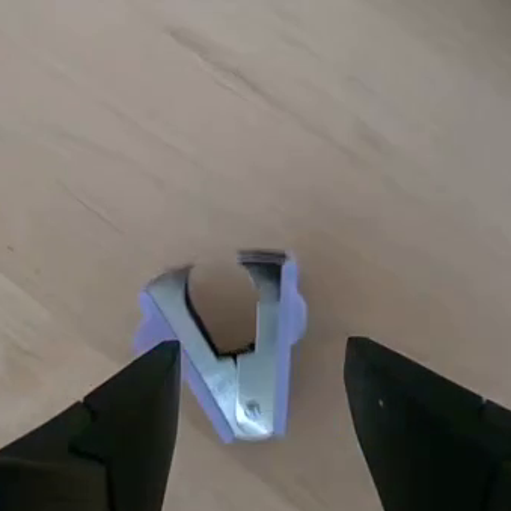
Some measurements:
To point right at the lilac staple remover near (237,382), the image-frame shift for the gripper is down.
To line the gripper up with the lilac staple remover near (237,382), it needs to move 0.004 metres left.
Measured along the approach axis, the fingertips are short of the lilac staple remover near (237,382) by 0.018 metres.
